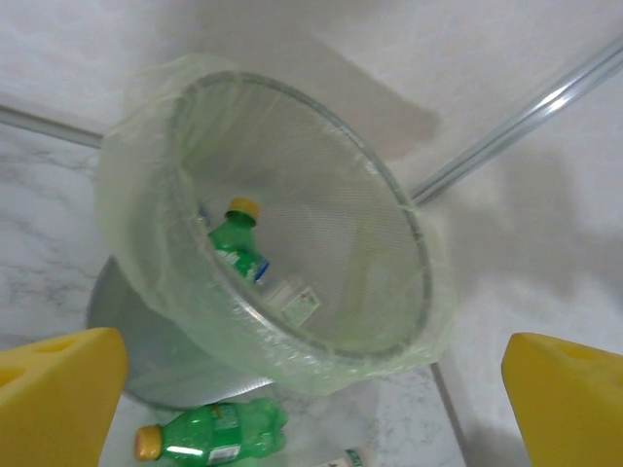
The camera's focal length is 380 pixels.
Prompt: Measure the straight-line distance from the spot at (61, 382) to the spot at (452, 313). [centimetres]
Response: That's roughly 29.4 centimeters.

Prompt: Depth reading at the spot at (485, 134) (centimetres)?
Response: I'd estimate 77.8 centimeters.

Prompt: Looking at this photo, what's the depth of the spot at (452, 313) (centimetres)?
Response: About 31.3 centimeters.

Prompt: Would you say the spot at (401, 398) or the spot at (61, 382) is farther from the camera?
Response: The spot at (401, 398) is the more distant one.

